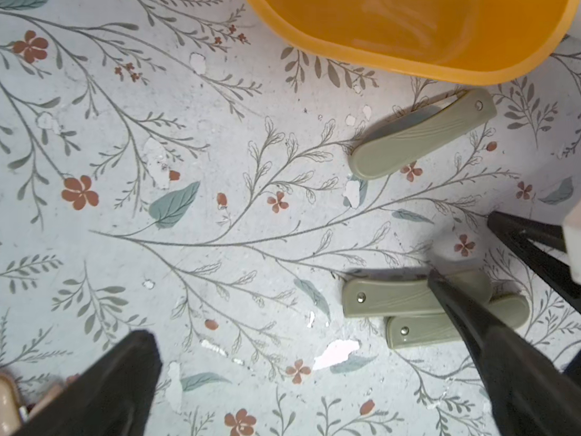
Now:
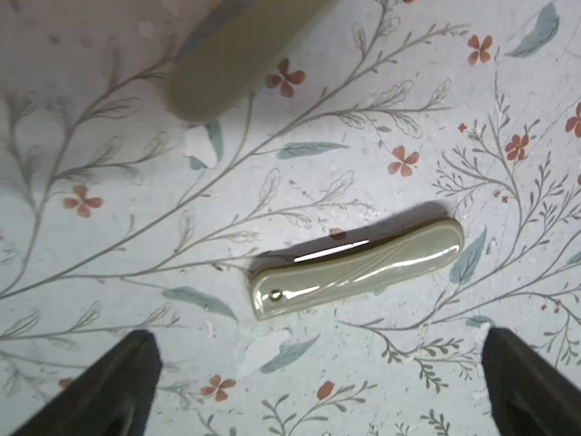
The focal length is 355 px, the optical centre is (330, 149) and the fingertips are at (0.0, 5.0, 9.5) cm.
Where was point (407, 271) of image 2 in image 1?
[448, 327]
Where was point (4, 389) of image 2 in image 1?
[172, 312]
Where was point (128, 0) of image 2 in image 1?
[348, 103]
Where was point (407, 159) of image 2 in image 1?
[467, 245]
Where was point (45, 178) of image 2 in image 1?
[265, 181]
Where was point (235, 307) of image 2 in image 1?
[332, 310]
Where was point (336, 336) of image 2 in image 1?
[388, 361]
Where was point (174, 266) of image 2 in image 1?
[308, 263]
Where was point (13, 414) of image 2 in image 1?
[167, 333]
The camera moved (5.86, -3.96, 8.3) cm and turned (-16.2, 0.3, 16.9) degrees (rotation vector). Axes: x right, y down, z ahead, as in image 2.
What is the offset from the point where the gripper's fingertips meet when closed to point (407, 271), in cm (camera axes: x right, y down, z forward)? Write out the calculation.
In image 1: (448, 327)
Lens distortion: small, but non-square pixels can throw off triangulation
Depth by eye ≈ 16.7 cm
Right of the camera ≈ 3.7 cm
Down from the camera ≈ 5.4 cm
From the fingertips = (right, down, depth) − fingertips = (3.7, 5.4, 16.7) − (0.0, 5.0, 9.5) = (3.7, 0.4, 7.2) cm
Between the fingers? no
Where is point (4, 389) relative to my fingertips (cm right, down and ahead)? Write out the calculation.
In image 1: (172, 312)
Lens distortion: small
With the camera's turn undone = (172, 312) rotated by (16.2, -0.3, -16.9) degrees = (220, 238)
Disparity in x = 220 − 4 = 216 px
Pixels from centre = 220 − 330 = -110 px
Depth = (focal length × move right − pixels from centre × move ahead) / disparity = (355 × 5.86 − (-110) × 8.3) / 216 = (2080.3 − (-913)) / 216 = 2993.3 / 216 = 13.9 cm
Right of the camera ≈ -12.8 cm
Down from the camera ≈ 8.9 cm
From the fingertips = (right, down, depth) − fingertips = (-12.8, 8.9, 13.9) − (0.0, 5.0, 9.5) = (-12.8, 3.9, 4.4) cm
Between the fingers? no
